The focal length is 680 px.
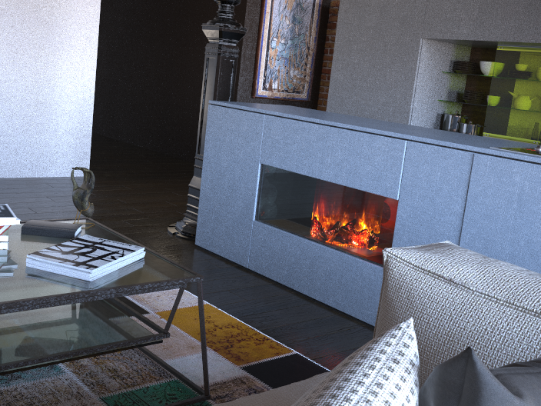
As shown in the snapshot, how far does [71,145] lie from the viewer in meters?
5.54

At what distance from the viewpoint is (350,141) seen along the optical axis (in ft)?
9.81

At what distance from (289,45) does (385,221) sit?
4.24 meters

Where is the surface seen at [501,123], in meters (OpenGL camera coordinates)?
(1.79, 0.62, -5.33)

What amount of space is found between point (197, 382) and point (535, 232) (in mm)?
1257

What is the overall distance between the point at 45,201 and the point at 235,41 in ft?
5.70

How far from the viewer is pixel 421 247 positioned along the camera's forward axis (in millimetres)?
1714

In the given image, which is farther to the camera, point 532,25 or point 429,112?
point 429,112

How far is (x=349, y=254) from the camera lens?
120 inches

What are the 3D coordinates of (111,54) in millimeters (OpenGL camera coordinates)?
(-1987, 1853, -8383)

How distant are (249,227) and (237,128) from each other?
52 centimetres

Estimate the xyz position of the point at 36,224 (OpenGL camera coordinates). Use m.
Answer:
(-0.80, -0.07, -2.31)

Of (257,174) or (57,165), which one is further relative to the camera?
(57,165)

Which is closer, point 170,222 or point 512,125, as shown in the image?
point 170,222

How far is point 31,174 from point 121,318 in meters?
3.52

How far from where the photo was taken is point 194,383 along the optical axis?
7.14ft

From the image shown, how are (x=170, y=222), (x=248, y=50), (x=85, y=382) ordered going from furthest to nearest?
(x=248, y=50)
(x=170, y=222)
(x=85, y=382)

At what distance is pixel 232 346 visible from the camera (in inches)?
101

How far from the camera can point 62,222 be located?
2396mm

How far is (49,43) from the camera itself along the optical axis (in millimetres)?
5232

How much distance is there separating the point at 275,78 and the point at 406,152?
4149mm

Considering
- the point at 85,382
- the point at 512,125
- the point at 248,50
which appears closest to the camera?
the point at 85,382

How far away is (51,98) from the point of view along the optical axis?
5.34m
